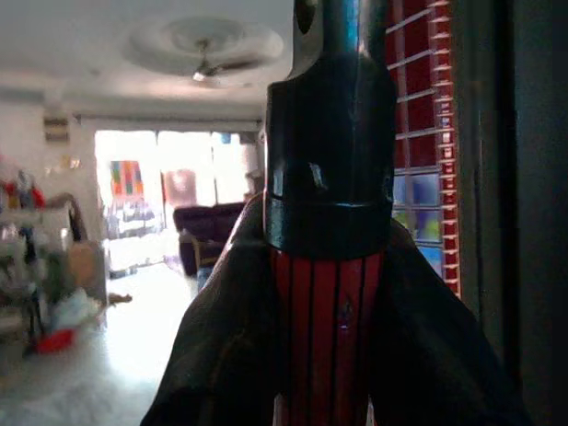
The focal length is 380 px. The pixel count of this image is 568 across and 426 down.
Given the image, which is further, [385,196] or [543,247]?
[543,247]

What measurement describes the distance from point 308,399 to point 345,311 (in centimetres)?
2.1

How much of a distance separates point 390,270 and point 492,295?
518 mm

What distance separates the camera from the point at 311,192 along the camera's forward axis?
0.198 feet

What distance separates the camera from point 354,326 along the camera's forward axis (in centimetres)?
6.5

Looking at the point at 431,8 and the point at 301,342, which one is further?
the point at 431,8

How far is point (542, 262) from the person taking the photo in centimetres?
50.1

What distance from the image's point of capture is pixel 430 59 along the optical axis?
482mm

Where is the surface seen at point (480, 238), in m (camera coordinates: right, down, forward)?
(0.259, 0.034, 0.492)

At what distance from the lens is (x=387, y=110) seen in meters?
0.061

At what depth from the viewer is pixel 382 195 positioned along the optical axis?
62 mm

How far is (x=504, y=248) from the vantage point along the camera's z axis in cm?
49.9

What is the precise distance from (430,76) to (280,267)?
0.497m

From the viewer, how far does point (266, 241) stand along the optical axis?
0.231ft

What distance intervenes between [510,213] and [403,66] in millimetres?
245

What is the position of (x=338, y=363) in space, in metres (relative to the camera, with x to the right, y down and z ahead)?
(0.010, 0.027, 0.067)

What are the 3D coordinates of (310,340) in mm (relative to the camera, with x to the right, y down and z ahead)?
(5, 23, 67)

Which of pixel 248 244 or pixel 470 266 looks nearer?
pixel 248 244

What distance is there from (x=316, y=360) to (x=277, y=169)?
0.035m

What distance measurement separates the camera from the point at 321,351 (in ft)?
0.219
